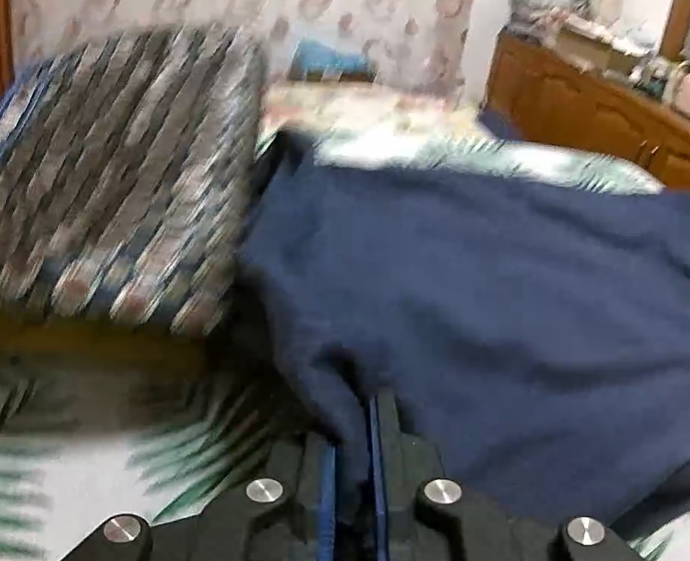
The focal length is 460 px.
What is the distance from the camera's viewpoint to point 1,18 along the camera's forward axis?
79.4cm

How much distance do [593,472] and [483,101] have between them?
2547 millimetres

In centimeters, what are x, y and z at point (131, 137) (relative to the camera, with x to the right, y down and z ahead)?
(-12.7, -8.5, 24.7)

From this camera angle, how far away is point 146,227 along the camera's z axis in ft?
0.61

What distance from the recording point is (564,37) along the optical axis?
1.70 m

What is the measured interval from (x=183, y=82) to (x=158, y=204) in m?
0.15

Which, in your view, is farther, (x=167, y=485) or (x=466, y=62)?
(x=466, y=62)

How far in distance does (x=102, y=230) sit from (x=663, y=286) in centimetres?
37.1

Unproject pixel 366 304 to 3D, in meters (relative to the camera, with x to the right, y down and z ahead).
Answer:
(0.010, 0.012, 0.225)

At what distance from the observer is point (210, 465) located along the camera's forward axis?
16.9cm

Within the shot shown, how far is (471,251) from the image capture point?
0.29 meters

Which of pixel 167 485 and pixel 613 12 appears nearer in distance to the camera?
pixel 167 485

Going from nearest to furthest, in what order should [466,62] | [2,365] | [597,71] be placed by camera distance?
1. [2,365]
2. [597,71]
3. [466,62]

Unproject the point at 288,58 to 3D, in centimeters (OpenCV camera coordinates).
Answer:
(-26.6, -103.5, 198.7)

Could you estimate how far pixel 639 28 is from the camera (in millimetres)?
1661

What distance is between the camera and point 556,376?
20.7 centimetres

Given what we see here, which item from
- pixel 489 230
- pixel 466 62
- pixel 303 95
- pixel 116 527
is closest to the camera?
pixel 116 527

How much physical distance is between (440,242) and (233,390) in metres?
0.17

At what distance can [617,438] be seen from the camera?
6.94 inches

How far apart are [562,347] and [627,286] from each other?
116 mm

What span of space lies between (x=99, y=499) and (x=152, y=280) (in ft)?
0.29

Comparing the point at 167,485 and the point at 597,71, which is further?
the point at 597,71

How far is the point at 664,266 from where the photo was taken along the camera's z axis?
325 millimetres
